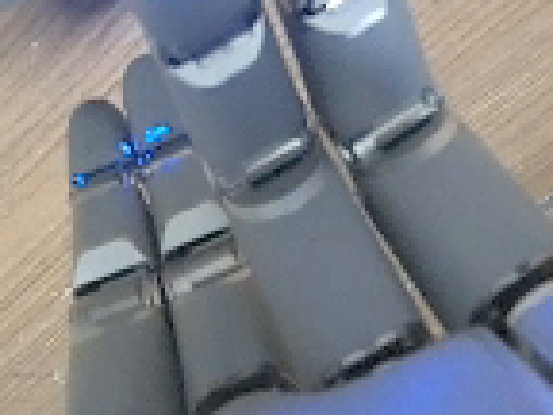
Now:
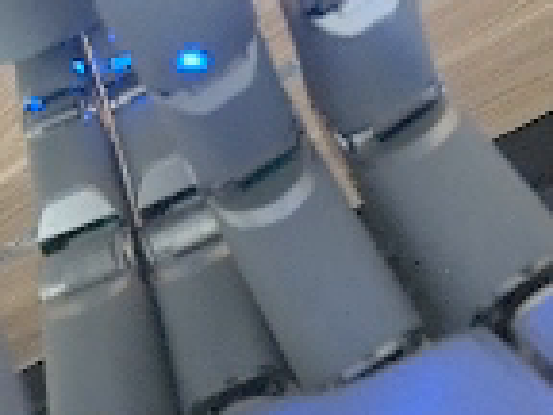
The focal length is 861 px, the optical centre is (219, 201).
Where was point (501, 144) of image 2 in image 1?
hidden
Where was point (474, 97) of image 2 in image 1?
hidden
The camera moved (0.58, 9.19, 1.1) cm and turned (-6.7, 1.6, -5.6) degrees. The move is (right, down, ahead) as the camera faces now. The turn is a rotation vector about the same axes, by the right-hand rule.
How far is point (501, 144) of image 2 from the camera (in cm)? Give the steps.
Same point in image 1: hidden, so can't triangulate
Depth ≈ 67.7 cm
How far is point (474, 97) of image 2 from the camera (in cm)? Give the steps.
Same point in image 1: hidden, so can't triangulate
Depth ≈ 60.3 cm
